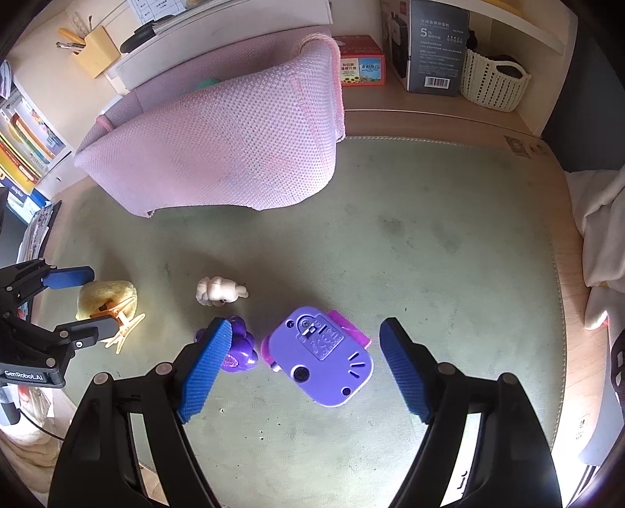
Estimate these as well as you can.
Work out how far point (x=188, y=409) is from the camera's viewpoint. Somewhere near 6.0 cm.
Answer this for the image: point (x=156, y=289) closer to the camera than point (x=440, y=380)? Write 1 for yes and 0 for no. 0
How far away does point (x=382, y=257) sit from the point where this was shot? Depth: 16.7 cm.
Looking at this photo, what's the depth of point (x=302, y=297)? Depth: 16.4 cm.
